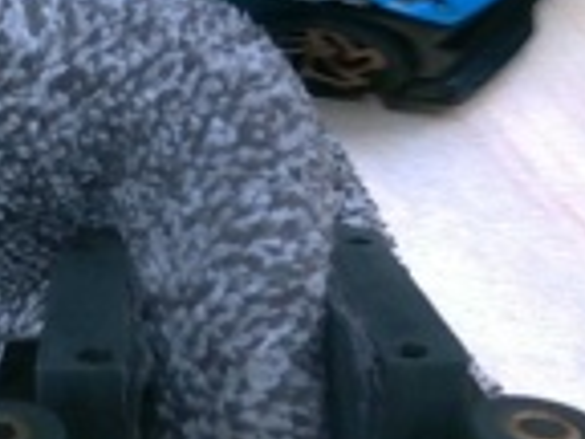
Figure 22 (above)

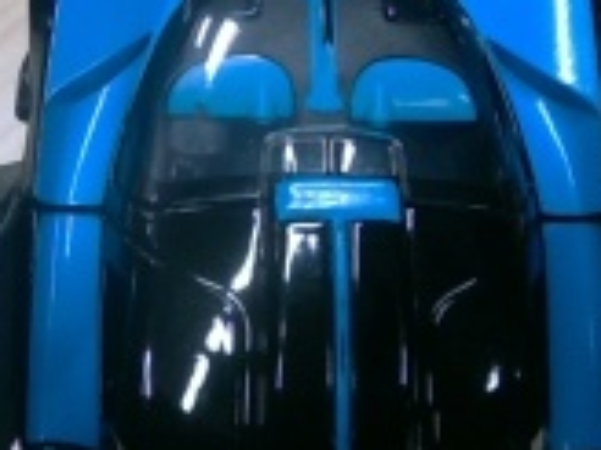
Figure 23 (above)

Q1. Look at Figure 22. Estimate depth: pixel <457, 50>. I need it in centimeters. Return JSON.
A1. {"estimate_cm": 12.0}

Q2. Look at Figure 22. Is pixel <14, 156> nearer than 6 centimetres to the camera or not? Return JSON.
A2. {"estimate": false}

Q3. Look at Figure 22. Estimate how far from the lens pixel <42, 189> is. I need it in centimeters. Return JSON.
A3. {"estimate_cm": 7.8}

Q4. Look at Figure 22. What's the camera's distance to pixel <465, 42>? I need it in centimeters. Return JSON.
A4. {"estimate_cm": 11.9}

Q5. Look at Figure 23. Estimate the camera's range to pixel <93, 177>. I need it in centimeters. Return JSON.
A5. {"estimate_cm": 7.7}

